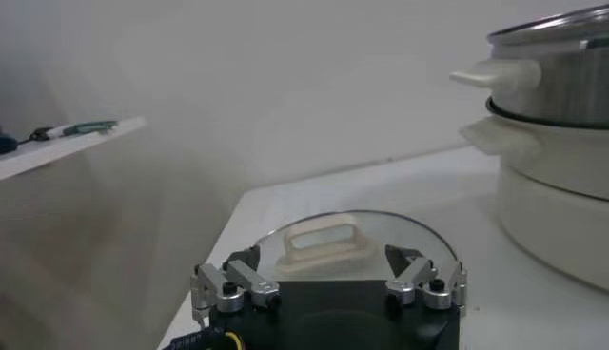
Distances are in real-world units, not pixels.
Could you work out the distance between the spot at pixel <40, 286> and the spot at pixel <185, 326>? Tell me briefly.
Close to 72.8 centimetres.
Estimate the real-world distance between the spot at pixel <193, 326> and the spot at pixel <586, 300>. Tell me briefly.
roughly 36.7 centimetres
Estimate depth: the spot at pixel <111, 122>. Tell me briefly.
Looks like 46.9 centimetres.
